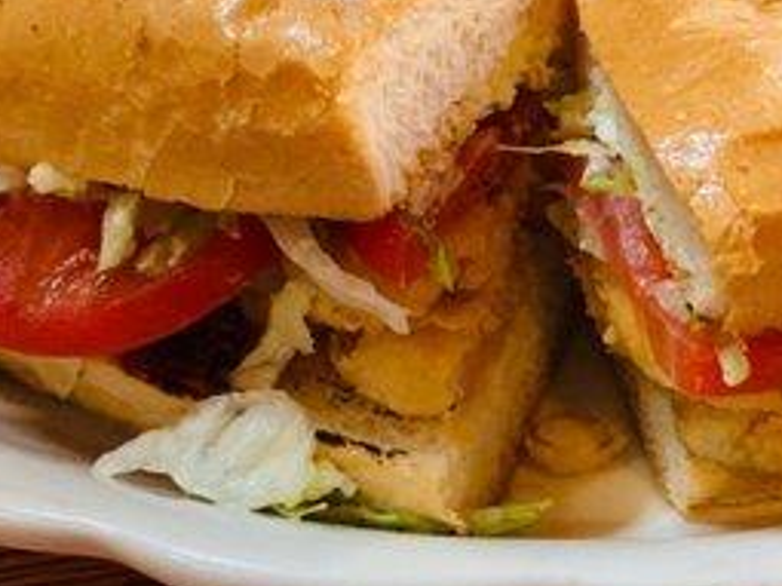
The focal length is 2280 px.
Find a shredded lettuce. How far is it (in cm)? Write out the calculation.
Position in the image: (237, 452)
Edges: (102, 455), (351, 480)
Size in pixels = sqrt((351 - 102)**2 + (480 - 455)**2) = 250 px
Actual size ~ 4.1 cm
Depth = focal length * actual size / size in pixels = 2280 * 4.1 / 250 = 37.4 cm
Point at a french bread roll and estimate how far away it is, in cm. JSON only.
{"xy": [194, 26], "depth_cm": 38.4}
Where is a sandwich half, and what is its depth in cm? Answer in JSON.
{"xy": [222, 142], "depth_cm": 38.1}
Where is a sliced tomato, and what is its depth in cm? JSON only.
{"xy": [69, 286], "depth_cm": 38.9}
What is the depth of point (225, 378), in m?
0.395
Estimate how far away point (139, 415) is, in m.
0.400
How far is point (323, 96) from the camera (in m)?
0.376
